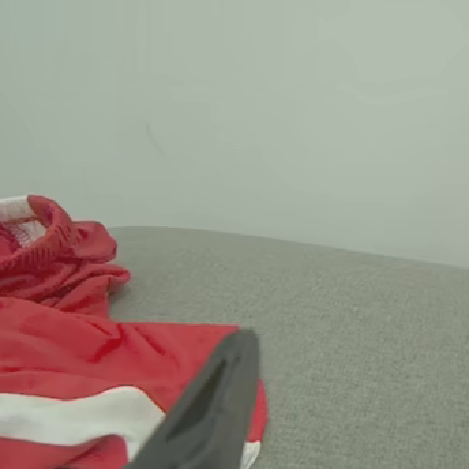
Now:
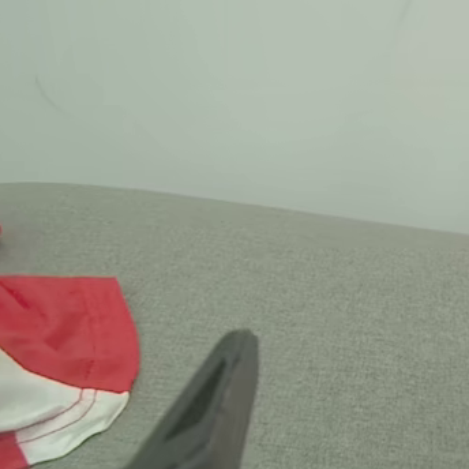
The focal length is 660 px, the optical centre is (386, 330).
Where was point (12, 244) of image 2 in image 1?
[139, 290]
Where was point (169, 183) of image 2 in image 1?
[266, 226]
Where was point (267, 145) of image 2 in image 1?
[361, 191]
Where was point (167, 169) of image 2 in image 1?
[264, 213]
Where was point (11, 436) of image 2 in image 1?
out of view
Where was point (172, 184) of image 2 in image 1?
[268, 227]
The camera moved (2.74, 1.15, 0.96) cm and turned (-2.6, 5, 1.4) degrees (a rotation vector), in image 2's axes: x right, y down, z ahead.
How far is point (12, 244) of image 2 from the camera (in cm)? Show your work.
Match in image 1: (139, 290)
Lens distortion: too large to triangulate
Depth ≈ 37.9 cm
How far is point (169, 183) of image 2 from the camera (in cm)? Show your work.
Match in image 1: (266, 226)
Lens distortion: small
Corrected for the turn = (266, 226) rotated by (2.6, -5, -1.4) degrees = (201, 196)
Parallax in x = 201 - 169 = 32 px
Pixels from centre = 201 - 386 = -185 px
Depth = (focal length · move right - pixels from centre · move ahead) / parallax = (660 · 2.74 - (-185) · 0.96) / 32 = (1808.4 - (-177.6)) / 32 = 1986 / 32 = 62.1 cm
